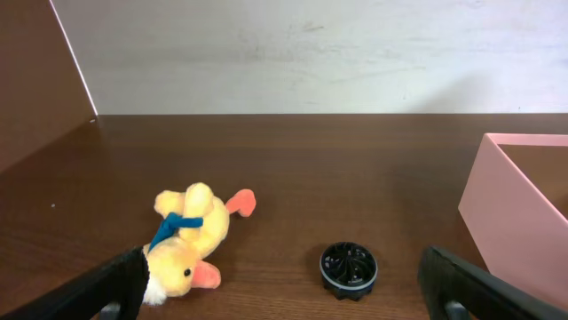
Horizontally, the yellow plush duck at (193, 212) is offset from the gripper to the left.
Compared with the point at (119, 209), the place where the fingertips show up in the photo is lower.
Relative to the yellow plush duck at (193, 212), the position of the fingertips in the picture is lower.
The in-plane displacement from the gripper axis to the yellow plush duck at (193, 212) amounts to 8.8 centimetres to the left and 9.4 centimetres down.
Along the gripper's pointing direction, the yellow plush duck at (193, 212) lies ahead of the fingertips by 15.6 centimetres.
